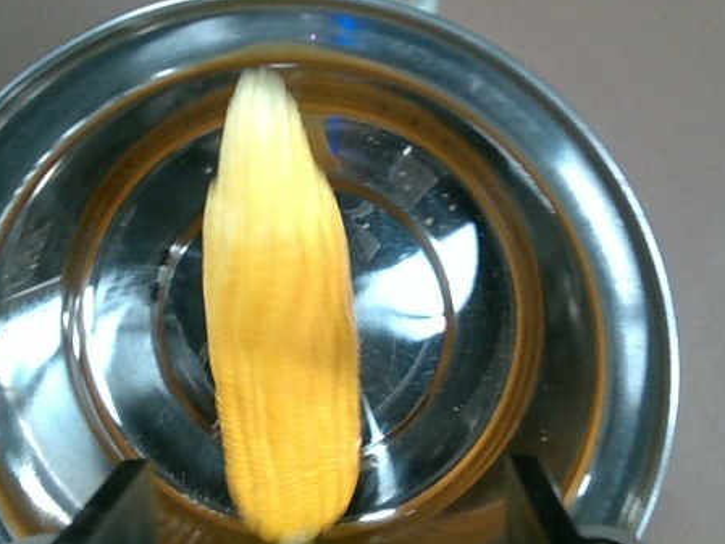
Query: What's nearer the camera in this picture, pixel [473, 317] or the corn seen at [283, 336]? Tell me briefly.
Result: It's the corn seen at [283, 336].
